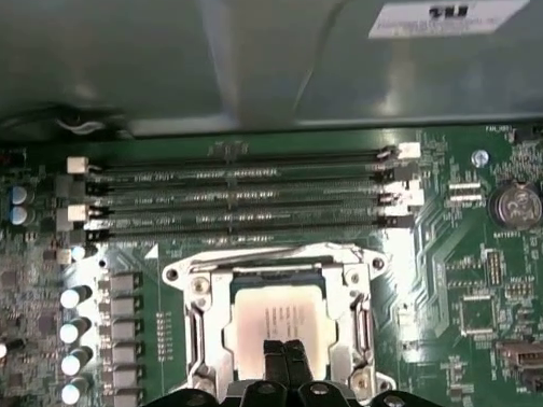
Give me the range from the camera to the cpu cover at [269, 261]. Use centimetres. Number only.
19.4
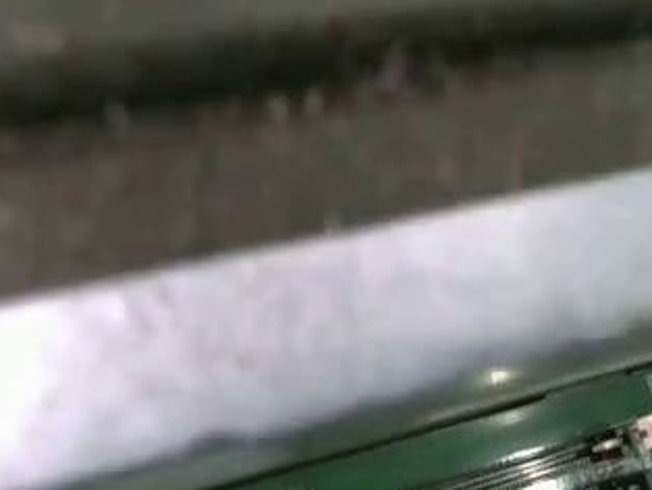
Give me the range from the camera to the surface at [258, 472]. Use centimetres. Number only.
16.5
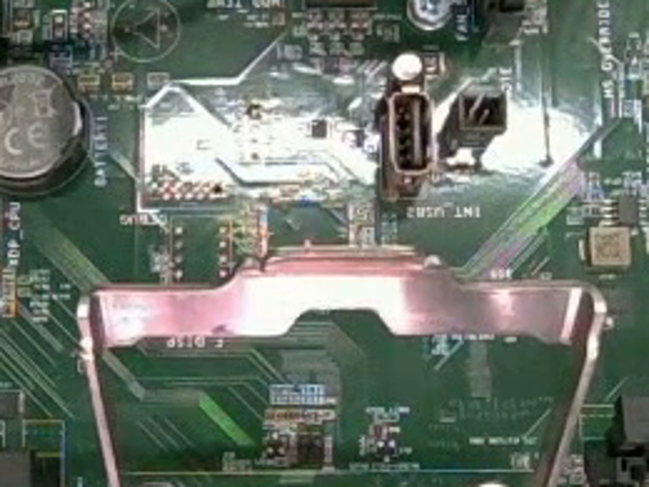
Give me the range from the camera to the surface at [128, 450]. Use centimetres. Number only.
16.2
